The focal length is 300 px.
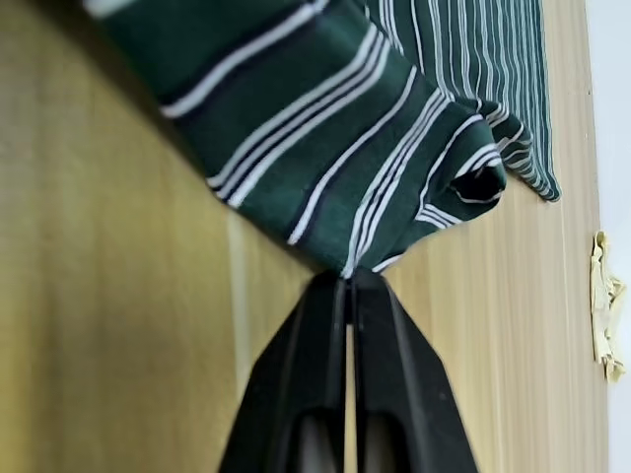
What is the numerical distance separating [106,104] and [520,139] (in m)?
0.242

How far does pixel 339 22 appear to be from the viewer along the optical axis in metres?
0.085

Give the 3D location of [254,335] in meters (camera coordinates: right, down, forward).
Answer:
(-0.019, 0.024, 0.085)

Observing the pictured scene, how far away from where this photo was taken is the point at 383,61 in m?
0.096

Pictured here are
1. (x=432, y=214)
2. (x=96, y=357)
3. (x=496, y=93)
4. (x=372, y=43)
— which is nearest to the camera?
(x=96, y=357)

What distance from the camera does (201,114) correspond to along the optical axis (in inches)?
2.86

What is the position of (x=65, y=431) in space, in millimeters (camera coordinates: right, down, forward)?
(-54, 38, 62)

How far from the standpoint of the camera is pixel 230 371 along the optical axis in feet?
0.289

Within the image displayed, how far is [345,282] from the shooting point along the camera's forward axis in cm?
9.2

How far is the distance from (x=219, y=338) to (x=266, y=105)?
67 millimetres

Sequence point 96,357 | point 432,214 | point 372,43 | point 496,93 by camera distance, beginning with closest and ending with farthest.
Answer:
1. point 96,357
2. point 372,43
3. point 432,214
4. point 496,93

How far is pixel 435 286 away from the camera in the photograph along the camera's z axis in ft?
0.516

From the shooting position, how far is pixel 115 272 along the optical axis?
67 mm

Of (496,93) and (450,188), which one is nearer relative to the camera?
(450,188)

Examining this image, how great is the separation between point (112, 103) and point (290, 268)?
0.198ft

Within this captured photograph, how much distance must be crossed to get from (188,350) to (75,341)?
0.026m

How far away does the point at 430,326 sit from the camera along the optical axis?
0.509 ft

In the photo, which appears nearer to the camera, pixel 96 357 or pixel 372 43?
pixel 96 357

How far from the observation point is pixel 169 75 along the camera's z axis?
0.068 m

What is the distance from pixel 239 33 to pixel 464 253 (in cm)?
16.1

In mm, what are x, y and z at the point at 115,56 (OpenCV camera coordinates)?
(-49, -46, 70)

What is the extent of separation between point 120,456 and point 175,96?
8.3cm

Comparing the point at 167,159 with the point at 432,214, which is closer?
the point at 167,159
